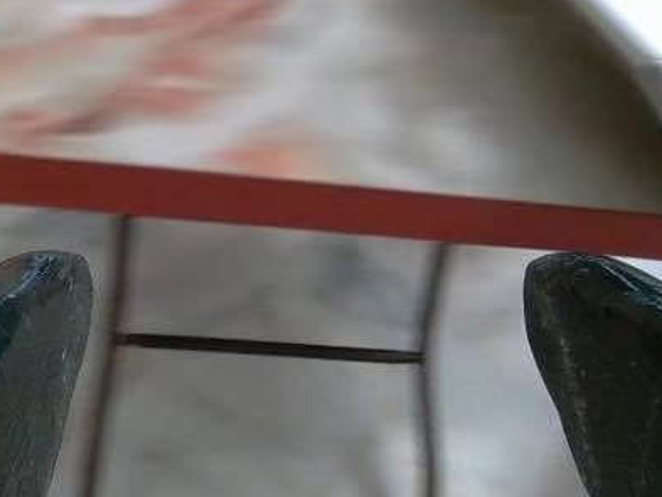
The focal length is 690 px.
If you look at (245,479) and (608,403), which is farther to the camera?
(245,479)

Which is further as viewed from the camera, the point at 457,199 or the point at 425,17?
the point at 425,17

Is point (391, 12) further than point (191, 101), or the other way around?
point (391, 12)

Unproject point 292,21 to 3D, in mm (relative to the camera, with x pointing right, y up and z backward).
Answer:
(-12, 73, -218)

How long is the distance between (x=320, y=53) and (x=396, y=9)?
0.135 ft

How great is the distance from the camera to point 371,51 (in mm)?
215

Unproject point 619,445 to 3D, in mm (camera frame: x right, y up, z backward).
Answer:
(32, -22, -81)

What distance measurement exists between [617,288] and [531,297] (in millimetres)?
18

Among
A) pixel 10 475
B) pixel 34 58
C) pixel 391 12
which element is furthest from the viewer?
pixel 391 12

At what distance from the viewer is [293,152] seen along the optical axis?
0.585 ft

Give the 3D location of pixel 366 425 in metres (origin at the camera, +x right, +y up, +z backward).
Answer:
(0.046, -0.240, -0.943)

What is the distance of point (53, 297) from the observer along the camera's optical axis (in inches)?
3.11

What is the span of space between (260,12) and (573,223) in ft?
0.38

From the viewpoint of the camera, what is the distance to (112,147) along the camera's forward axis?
167 mm

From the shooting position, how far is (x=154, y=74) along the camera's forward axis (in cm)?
18.8

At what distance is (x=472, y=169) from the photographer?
0.19m

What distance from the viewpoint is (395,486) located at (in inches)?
35.47

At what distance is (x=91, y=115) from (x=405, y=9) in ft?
0.39

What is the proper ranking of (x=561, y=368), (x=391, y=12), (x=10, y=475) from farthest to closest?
(x=391, y=12) > (x=561, y=368) > (x=10, y=475)

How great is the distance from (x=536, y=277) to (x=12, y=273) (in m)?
0.07

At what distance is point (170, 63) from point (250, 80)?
0.077ft

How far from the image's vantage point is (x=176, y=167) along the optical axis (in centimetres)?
16.8

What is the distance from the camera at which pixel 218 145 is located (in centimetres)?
17.4
